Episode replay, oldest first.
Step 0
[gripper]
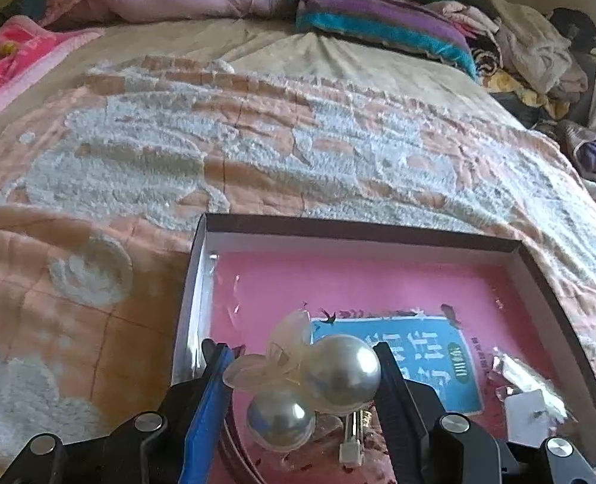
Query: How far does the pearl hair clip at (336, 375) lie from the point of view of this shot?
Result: Around 10.3 cm
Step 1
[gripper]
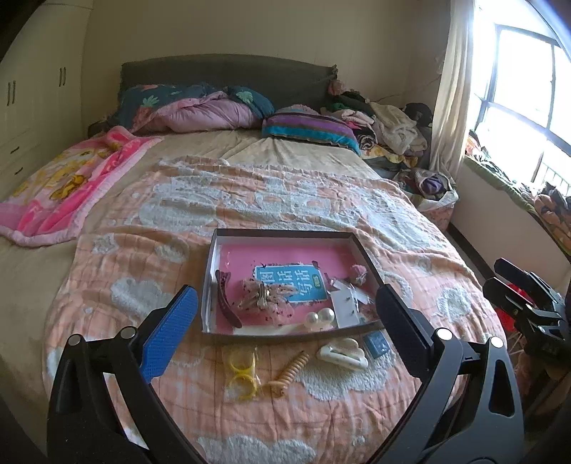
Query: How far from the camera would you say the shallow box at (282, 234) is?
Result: Around 45.6 cm
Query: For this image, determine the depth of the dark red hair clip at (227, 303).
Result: Around 29.8 cm
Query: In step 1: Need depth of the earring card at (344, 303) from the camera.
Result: Around 33.6 cm
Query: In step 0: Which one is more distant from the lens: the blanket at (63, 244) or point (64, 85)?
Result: Point (64, 85)
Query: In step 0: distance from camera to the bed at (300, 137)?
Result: Around 45.2 cm
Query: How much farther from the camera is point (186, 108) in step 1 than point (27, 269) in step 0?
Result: 83.3 cm
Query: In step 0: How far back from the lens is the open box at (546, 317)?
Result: Around 27.1 cm
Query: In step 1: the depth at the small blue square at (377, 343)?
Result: Around 28.5 cm
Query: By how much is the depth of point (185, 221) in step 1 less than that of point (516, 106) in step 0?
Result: 92.9 cm
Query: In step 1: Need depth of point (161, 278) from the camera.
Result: Around 33.8 cm
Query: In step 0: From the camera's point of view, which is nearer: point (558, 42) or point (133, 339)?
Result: Point (133, 339)
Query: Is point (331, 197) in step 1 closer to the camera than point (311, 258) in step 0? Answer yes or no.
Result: No
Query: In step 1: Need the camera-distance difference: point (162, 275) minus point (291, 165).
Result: Around -53.6 cm
